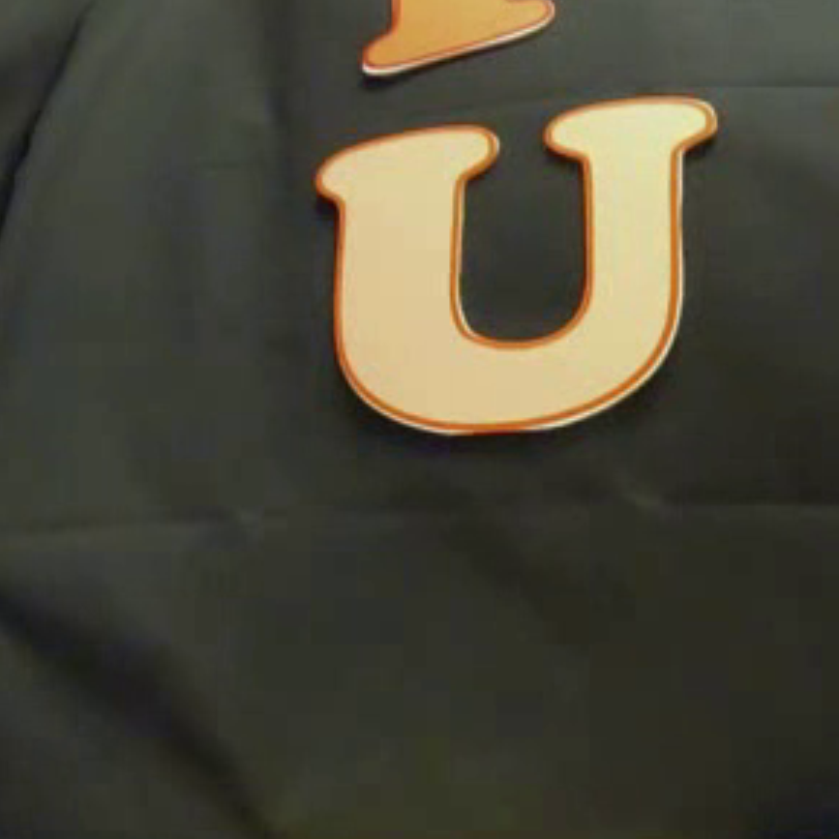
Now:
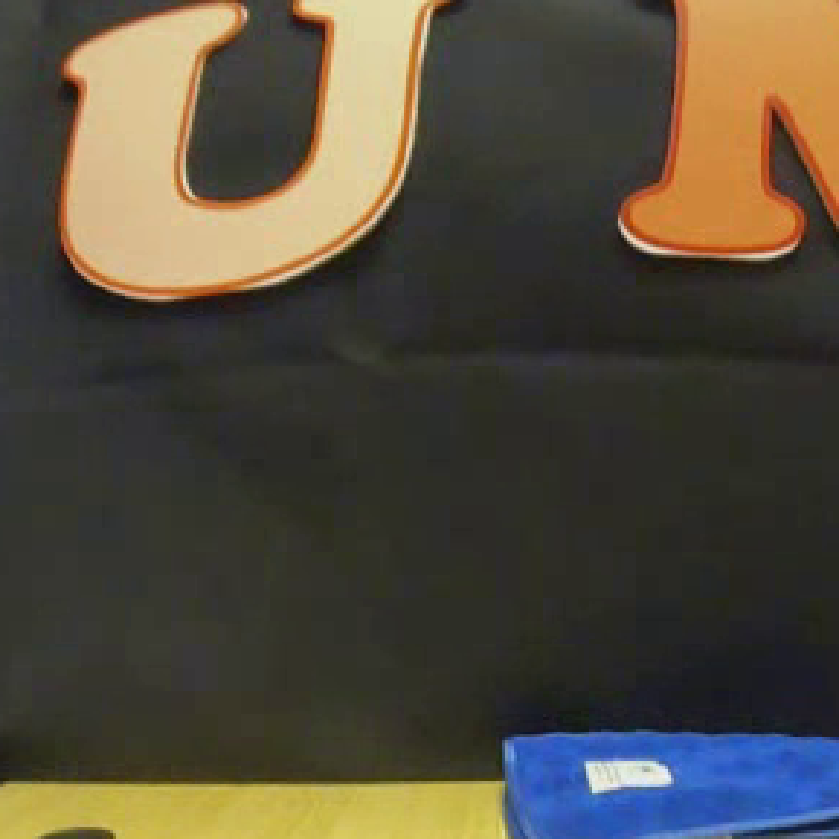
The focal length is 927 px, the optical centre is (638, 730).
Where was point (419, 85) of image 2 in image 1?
[680, 234]
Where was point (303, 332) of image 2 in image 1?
[584, 472]
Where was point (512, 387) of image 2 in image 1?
[785, 532]
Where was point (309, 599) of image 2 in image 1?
[595, 720]
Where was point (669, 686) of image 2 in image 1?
out of view
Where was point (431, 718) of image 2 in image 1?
[701, 831]
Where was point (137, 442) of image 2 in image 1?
[430, 569]
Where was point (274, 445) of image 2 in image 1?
[564, 578]
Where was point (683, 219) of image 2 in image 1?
out of view
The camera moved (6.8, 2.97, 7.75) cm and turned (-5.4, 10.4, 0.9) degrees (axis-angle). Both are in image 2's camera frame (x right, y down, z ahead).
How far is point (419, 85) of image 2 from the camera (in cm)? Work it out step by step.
Same point in image 1: (680, 234)
Lens distortion: too large to triangulate
Estimated depth: about 48.0 cm
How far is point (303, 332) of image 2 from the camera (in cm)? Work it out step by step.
Same point in image 1: (584, 472)
Lens distortion: too large to triangulate
Estimated depth: about 54.3 cm
